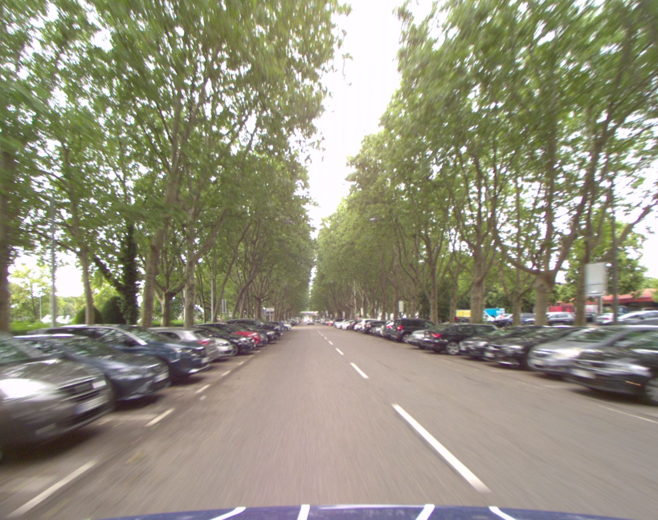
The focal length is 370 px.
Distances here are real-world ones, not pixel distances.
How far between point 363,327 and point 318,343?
15.4 metres

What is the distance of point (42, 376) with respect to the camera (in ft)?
14.9

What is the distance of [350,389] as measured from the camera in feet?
27.7

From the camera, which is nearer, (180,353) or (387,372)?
(180,353)

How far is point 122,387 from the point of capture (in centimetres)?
592

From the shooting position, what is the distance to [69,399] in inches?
167

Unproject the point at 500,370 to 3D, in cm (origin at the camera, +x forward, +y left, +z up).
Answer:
(1193, -555, -366)

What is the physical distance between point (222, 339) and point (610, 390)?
1346 centimetres

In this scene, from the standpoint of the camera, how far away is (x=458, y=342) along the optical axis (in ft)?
51.9

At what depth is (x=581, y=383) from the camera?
718cm

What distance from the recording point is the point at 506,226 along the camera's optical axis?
4279cm

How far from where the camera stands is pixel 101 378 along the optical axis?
593 cm

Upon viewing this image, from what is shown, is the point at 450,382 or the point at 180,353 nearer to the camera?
the point at 180,353

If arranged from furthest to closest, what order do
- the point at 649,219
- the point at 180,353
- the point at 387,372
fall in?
the point at 649,219, the point at 387,372, the point at 180,353

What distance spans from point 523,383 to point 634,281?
50922mm

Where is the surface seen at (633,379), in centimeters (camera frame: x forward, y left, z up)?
(656, -534, -214)

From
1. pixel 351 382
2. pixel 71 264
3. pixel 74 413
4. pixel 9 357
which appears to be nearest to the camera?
pixel 74 413

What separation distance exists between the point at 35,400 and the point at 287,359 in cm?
1127

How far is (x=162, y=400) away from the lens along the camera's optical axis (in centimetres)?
749

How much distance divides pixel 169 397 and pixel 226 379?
2.44 meters

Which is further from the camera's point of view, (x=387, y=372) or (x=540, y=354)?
(x=387, y=372)

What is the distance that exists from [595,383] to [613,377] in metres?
0.31

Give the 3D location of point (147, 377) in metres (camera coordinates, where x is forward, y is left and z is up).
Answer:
(6.39, 3.40, -2.19)
